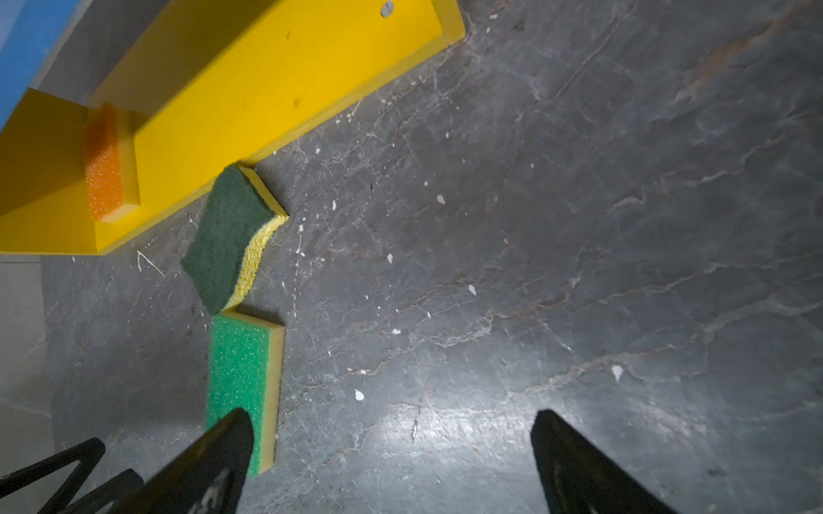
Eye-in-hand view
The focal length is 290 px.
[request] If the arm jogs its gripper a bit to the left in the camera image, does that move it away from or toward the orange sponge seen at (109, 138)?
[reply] Toward
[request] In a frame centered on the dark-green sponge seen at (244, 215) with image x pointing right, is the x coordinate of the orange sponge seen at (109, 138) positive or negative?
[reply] Negative
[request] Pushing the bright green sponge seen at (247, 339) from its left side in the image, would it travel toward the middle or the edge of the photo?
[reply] The middle
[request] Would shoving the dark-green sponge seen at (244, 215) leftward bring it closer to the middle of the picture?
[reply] No
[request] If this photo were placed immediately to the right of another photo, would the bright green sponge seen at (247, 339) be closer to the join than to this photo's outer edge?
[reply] Yes
